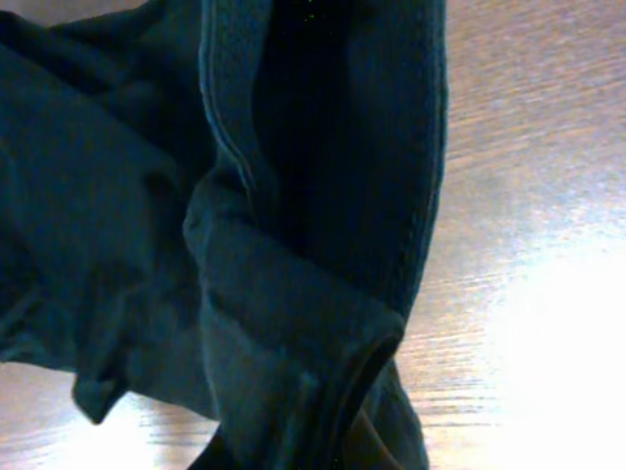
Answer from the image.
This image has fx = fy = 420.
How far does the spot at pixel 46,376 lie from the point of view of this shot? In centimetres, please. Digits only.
34.8
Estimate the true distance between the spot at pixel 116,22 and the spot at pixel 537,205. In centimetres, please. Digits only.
28.1
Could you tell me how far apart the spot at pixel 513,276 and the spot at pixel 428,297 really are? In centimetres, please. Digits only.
5.2
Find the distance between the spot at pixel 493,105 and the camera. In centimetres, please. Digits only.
24.7
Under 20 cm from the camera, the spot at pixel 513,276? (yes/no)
no
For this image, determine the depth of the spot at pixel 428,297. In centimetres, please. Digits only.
27.7
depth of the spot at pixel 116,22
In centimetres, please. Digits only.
25.8
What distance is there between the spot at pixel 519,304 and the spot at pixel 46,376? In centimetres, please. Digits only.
37.2
